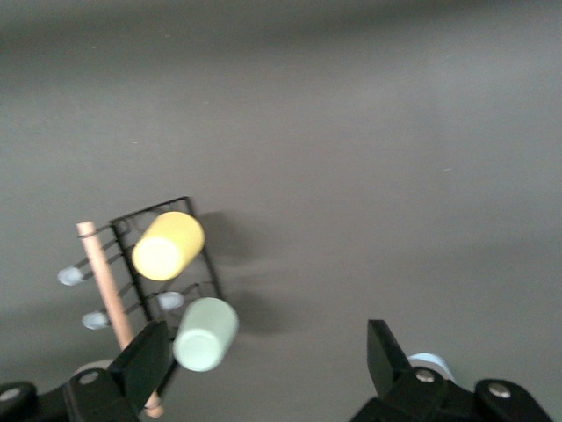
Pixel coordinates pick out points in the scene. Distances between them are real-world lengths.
Report the point-to-point distance between the spot at 109,236 and the spot at 358,157.
Answer:
16.8 inches
need distance the spot at 302,128 to the spot at 129,261
Answer:
14.2 inches
Distance of the spot at 224,312 relative to the spot at 436,139?
Answer:
16.3 inches
From where this photo was taken, how far away is the spot at 358,157?
Answer:
21.1 inches
Ranking the spot at 224,312 and the spot at 109,236 by distance from the camera, which comes out farther?
Answer:
The spot at 109,236
Quick one: depth of the spot at 302,128?
Answer:
20.9 inches
